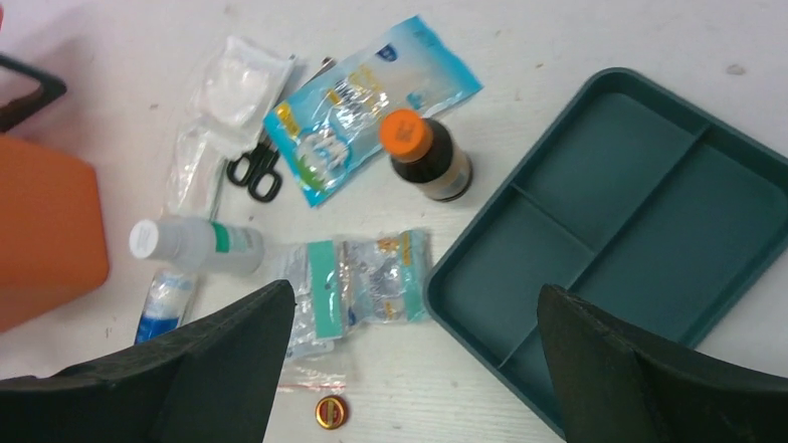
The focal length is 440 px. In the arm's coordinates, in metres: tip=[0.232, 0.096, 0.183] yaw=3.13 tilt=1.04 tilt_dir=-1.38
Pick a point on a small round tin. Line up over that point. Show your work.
Small round tin: pixel (331, 411)
Spot straight below the gripper: (496, 292)
Error right in the image ≈ -0.131 m
Error up in the image ≈ -0.094 m
Image right, in the arm's axes = (cos(yaw), sin(yaw)) = (cos(3.13), sin(3.13)) = (-1.000, 0.012)
Image up, in the arm's axes = (-sin(yaw), cos(yaw)) = (-0.012, -1.000)
Move = error right × image right + error up × image up = -0.131 × (-1.000, 0.012) + (-0.094) × (-0.012, -1.000) = (0.132, 0.092) m
Goal = tip + move = (0.232, 0.096) + (0.132, 0.092) = (0.364, 0.188) m
Distance to move = √(0.132² + 0.092²) = 0.161 m
Lined up already (within 0.02 m)? 0.161 ≥ 0.02, so no
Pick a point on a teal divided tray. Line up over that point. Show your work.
Teal divided tray: pixel (643, 217)
Spot straight below the gripper: (496, 292)
Error right in the image ≈ 0.101 m
Error up in the image ≈ 0.051 m
Image right, in the arm's axes = (cos(yaw), sin(yaw)) = (cos(3.13), sin(3.13)) = (-1.000, 0.012)
Image up, in the arm's axes = (-sin(yaw), cos(yaw)) = (-0.012, -1.000)
Move = error right × image right + error up × image up = 0.101 × (-1.000, 0.012) + 0.051 × (-0.012, -1.000) = (-0.102, -0.050) m
Goal = tip + move = (0.232, 0.096) + (-0.102, -0.050) = (0.130, 0.046) m
Distance to move = √((-0.102)² + (-0.050)²) = 0.114 m
Lined up already (within 0.02 m)? 0.114 ≥ 0.02, so no
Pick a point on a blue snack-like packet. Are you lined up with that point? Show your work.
Blue snack-like packet: pixel (367, 96)
Spot straight below the gripper: (496, 292)
Error right in the image ≈ -0.097 m
Error up in the image ≈ 0.156 m
Image right, in the arm's axes = (cos(yaw), sin(yaw)) = (cos(3.13), sin(3.13)) = (-1.000, 0.012)
Image up, in the arm's axes = (-sin(yaw), cos(yaw)) = (-0.012, -1.000)
Move = error right × image right + error up × image up = -0.097 × (-1.000, 0.012) + 0.156 × (-0.012, -1.000) = (0.095, -0.157) m
Goal = tip + move = (0.232, 0.096) + (0.095, -0.157) = (0.327, -0.061) m
Distance to move = √(0.095² + (-0.157)²) = 0.184 m
Lined up (within 0.02 m)? 0.184 ≥ 0.02, so no
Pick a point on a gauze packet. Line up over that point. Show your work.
Gauze packet: pixel (241, 81)
Spot straight below the gripper: (496, 292)
Error right in the image ≈ -0.226 m
Error up in the image ≈ 0.191 m
Image right, in the arm's axes = (cos(yaw), sin(yaw)) = (cos(3.13), sin(3.13)) = (-1.000, 0.012)
Image up, in the arm's axes = (-sin(yaw), cos(yaw)) = (-0.012, -1.000)
Move = error right × image right + error up × image up = -0.226 × (-1.000, 0.012) + 0.191 × (-0.012, -1.000) = (0.224, -0.194) m
Goal = tip + move = (0.232, 0.096) + (0.224, -0.194) = (0.456, -0.098) m
Distance to move = √(0.224² + (-0.194)²) = 0.296 m
Lined up already (within 0.02 m)? 0.296 ≥ 0.02, so no
